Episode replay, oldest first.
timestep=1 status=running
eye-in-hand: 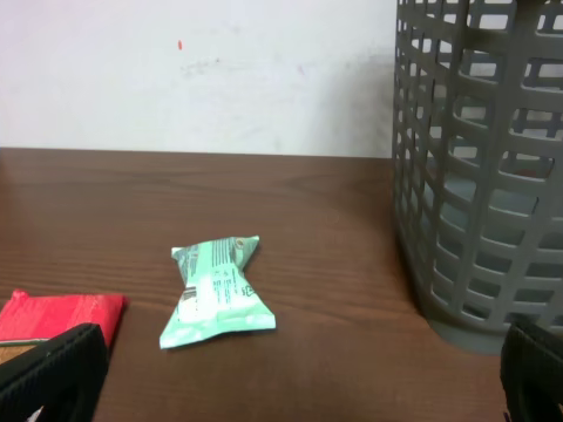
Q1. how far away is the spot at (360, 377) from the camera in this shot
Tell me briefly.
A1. 27.9 cm or so.

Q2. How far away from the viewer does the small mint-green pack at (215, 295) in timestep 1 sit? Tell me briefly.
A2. It's about 30.0 cm away.

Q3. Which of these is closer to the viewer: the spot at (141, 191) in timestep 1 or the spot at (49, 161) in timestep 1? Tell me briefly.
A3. Closer: the spot at (141, 191) in timestep 1

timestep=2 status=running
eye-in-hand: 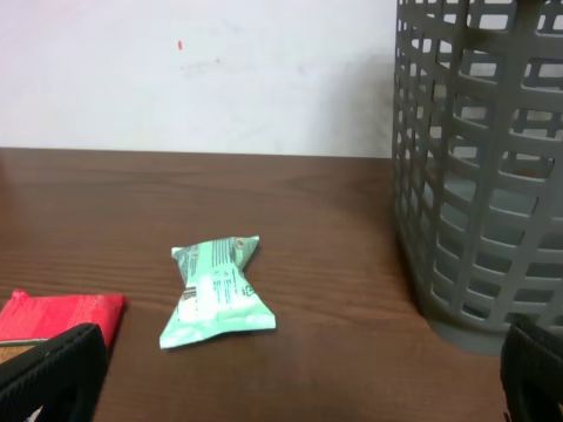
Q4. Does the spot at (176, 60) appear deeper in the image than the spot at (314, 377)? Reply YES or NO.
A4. YES.

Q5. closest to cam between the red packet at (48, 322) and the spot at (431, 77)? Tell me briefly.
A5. The spot at (431, 77) is closest.

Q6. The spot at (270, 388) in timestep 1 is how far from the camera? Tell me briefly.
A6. It's about 27.3 cm away.

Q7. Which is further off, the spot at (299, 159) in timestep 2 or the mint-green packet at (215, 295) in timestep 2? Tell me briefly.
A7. That would be the spot at (299, 159) in timestep 2.

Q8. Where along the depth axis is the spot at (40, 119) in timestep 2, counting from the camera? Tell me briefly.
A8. 65.3 cm or so.

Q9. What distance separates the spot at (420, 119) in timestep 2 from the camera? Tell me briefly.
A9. Depth: 27.5 cm.

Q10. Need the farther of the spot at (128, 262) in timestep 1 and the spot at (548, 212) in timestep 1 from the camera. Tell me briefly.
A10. I'd go with the spot at (128, 262) in timestep 1.

